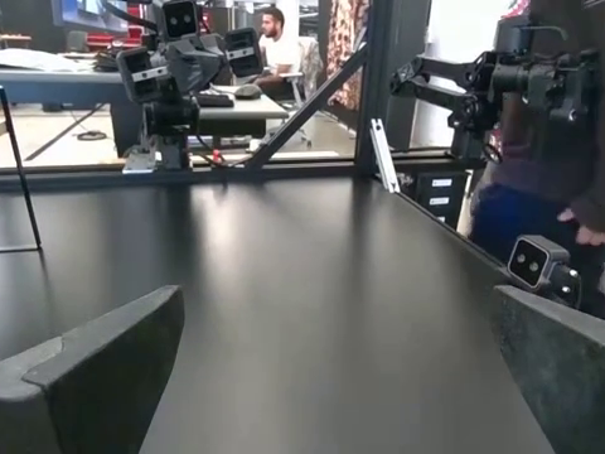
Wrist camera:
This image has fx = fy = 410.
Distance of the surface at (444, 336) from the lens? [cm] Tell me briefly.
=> Somewhere near 36.5 centimetres.
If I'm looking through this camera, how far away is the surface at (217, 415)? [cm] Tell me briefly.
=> Somewhere near 27.4 centimetres.
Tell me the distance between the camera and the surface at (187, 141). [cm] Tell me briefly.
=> I'd estimate 72.2 centimetres.
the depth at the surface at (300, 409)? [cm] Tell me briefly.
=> Depth: 28.1 centimetres.
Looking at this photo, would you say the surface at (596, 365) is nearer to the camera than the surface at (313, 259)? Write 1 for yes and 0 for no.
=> 1
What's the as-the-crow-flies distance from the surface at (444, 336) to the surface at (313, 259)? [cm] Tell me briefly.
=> The distance is about 18.1 centimetres.
